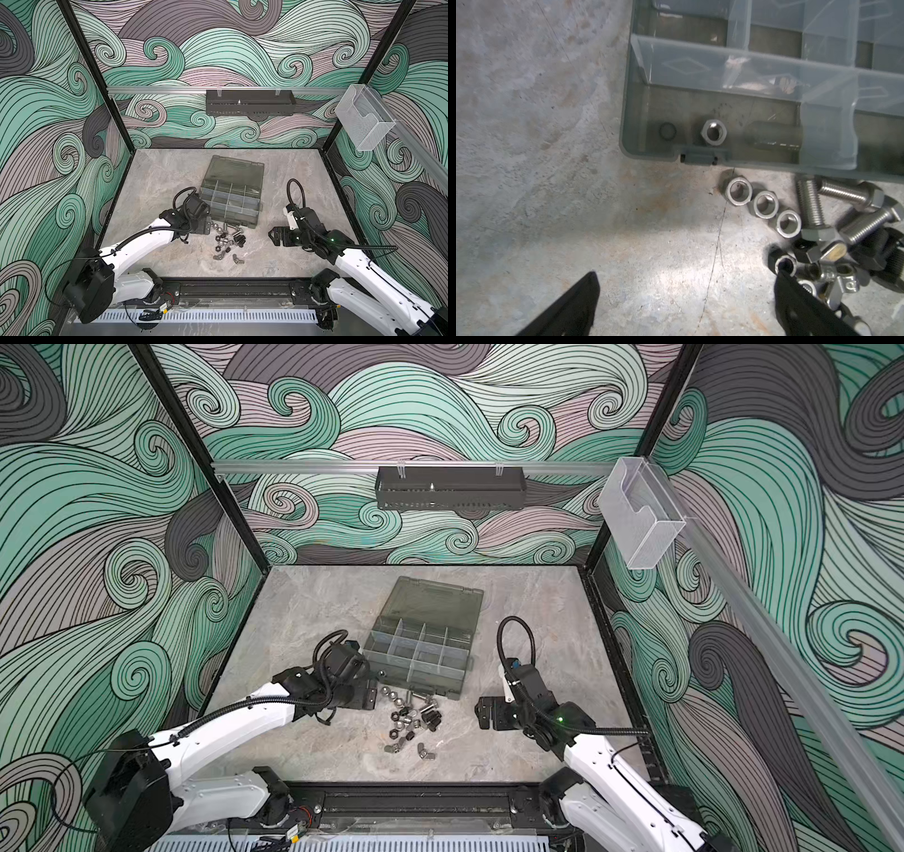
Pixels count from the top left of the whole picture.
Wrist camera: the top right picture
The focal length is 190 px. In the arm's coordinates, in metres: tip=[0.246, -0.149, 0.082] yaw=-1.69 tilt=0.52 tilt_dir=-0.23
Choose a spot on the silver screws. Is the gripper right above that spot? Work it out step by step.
Silver screws: at (810, 208)
Spot straight below the gripper: (679, 237)
Error right in the image: about 0.116 m
Error up in the image: about 0.024 m
Image right, in the arm's axes = (cos(yaw), sin(yaw)) = (cos(-1.69), sin(-1.69)) = (-0.119, -0.993)
Image up, in the arm's axes = (-sin(yaw), cos(yaw)) = (0.993, -0.119)
Move = error right * image right + error up * image up = 0.116 * (-0.119, -0.993) + 0.024 * (0.993, -0.119) = (0.010, -0.118) m
New position = tip + move = (0.246, -0.149) + (0.010, -0.118) = (0.256, -0.267) m
Length of the move = sqrt(0.010^2 + (-0.118)^2) = 0.118 m
Lined up (within 0.02 m)? 0.118 >= 0.02, so no
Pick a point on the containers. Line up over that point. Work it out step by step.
Containers: at (712, 66)
Spot straight below the gripper: (679, 237)
Error right in the image: about 0.023 m
Error up in the image: about 0.123 m
Image right, in the arm's axes = (cos(yaw), sin(yaw)) = (cos(-1.69), sin(-1.69)) = (-0.119, -0.993)
Image up, in the arm's axes = (-sin(yaw), cos(yaw)) = (0.993, -0.119)
Move = error right * image right + error up * image up = 0.023 * (-0.119, -0.993) + 0.123 * (0.993, -0.119) = (0.119, -0.037) m
New position = tip + move = (0.246, -0.149) + (0.119, -0.037) = (0.365, -0.186) m
Length of the move = sqrt(0.119^2 + (-0.037)^2) = 0.125 m
Lined up before moving (within 0.02 m)? 0.125 >= 0.02, so no
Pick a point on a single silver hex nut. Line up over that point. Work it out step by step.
Single silver hex nut: at (714, 132)
Spot straight below the gripper: (679, 237)
Error right in the image: about 0.032 m
Error up in the image: about 0.088 m
Image right, in the arm's axes = (cos(yaw), sin(yaw)) = (cos(-1.69), sin(-1.69)) = (-0.119, -0.993)
Image up, in the arm's axes = (-sin(yaw), cos(yaw)) = (0.993, -0.119)
Move = error right * image right + error up * image up = 0.032 * (-0.119, -0.993) + 0.088 * (0.993, -0.119) = (0.084, -0.042) m
New position = tip + move = (0.246, -0.149) + (0.084, -0.042) = (0.330, -0.191) m
Length of the move = sqrt(0.084^2 + (-0.042)^2) = 0.094 m
Lined up before moving (within 0.02 m)? 0.094 >= 0.02, so no
